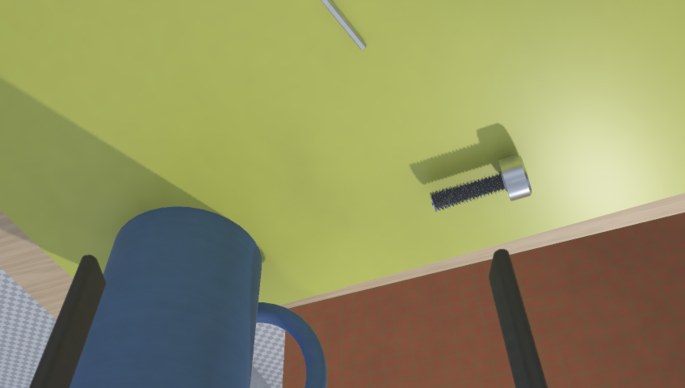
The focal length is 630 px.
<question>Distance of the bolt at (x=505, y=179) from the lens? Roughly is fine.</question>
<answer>The bolt at (x=505, y=179) lies at roughly 267 mm from the camera.</answer>
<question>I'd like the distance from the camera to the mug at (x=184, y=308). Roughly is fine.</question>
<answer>The depth of the mug at (x=184, y=308) is 254 mm.</answer>
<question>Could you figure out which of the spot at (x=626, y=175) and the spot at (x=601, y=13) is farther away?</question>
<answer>Of the pair the spot at (x=626, y=175) and the spot at (x=601, y=13), the one farther out is the spot at (x=626, y=175).</answer>
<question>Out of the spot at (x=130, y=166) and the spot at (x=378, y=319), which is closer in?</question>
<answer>Between the spot at (x=130, y=166) and the spot at (x=378, y=319), the one closer to the camera is the spot at (x=130, y=166).</answer>
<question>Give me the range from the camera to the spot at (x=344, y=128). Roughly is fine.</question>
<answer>The distance from the camera to the spot at (x=344, y=128) comes out to 268 mm.</answer>
